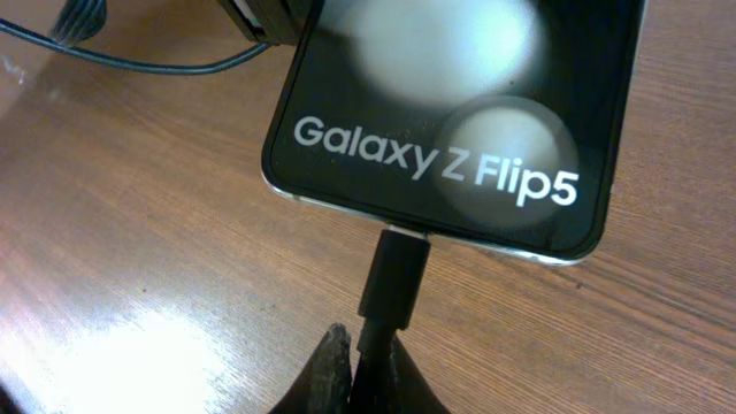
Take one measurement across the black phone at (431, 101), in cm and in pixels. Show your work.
Physical span ≈ 7.1 cm
Edges: (288, 75), (619, 135)
Apparent span = √((619 - 288)² + (135 - 75)²) = 336 px
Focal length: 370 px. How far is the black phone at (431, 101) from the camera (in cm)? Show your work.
Depth = focal length × physical span / apparent span = 370 × 7.1 / 336 = 7.8 cm
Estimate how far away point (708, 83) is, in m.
0.28
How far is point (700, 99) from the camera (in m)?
0.27
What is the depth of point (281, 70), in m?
0.44
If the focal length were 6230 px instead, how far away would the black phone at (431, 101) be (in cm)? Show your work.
Depth = focal length × physical span / apparent span = 6230 × 7.1 / 336 = 131.6 cm
